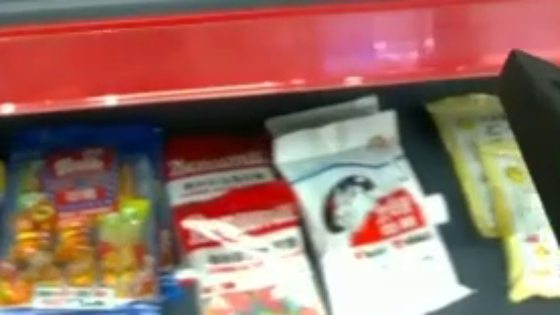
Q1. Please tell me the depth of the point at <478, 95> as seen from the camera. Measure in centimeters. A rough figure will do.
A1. Around 85 cm.

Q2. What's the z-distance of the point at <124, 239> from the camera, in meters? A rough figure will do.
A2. It's about 0.65 m away.

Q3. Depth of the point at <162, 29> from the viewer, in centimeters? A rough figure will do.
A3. The camera is 29 cm from the point at <162, 29>.

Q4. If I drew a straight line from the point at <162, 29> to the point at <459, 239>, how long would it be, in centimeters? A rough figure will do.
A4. The distance is about 52 cm.

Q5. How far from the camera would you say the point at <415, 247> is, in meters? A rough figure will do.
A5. I'd say 0.68 m.

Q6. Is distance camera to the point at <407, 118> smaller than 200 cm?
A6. yep

